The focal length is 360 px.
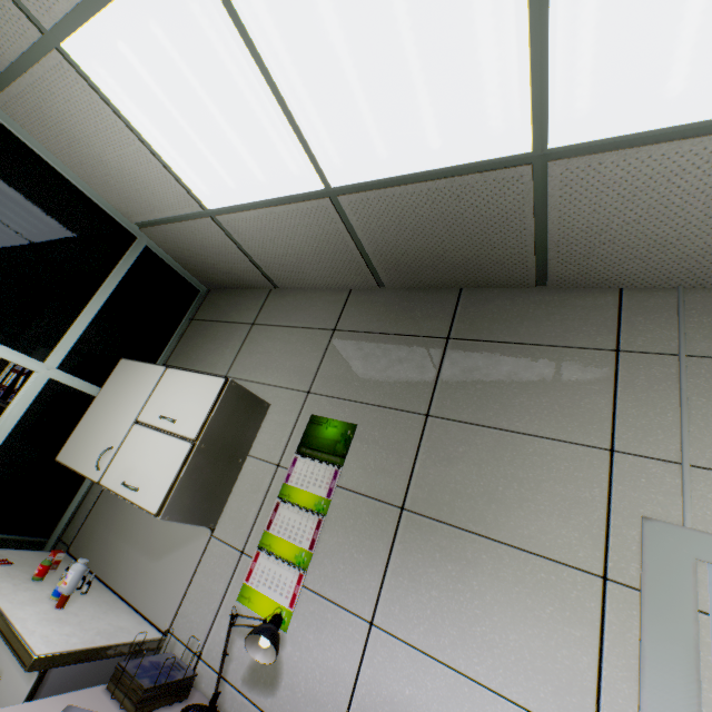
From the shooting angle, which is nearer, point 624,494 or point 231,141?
point 624,494

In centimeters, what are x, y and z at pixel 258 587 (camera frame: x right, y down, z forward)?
(-50, 118, 182)

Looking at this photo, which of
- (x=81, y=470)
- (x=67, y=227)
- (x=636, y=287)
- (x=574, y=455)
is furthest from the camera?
(x=67, y=227)

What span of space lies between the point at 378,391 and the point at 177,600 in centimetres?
162

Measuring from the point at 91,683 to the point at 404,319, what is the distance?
238 cm

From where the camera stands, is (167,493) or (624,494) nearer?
(624,494)

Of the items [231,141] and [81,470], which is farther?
[81,470]

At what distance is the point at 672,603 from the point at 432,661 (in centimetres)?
88

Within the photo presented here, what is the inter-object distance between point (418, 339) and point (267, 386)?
1109 mm

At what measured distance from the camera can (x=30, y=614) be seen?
1660 mm

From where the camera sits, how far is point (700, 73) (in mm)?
1041

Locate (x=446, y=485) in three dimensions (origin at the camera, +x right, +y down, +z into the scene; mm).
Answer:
(433, 619, 1701)

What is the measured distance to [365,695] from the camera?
1435 mm

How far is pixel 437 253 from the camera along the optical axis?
6.68 feet

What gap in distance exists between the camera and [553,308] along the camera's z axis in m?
1.92

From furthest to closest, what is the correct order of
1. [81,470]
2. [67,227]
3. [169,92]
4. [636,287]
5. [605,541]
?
[67,227] → [81,470] → [636,287] → [169,92] → [605,541]

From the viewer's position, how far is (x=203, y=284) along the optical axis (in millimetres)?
3439

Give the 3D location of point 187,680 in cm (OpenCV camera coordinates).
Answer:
(-76, 146, 160)

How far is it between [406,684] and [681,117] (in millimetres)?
2240

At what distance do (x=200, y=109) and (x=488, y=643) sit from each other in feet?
8.61

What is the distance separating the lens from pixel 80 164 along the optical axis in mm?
2393

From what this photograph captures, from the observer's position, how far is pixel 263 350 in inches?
107

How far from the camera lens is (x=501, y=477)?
5.32 ft
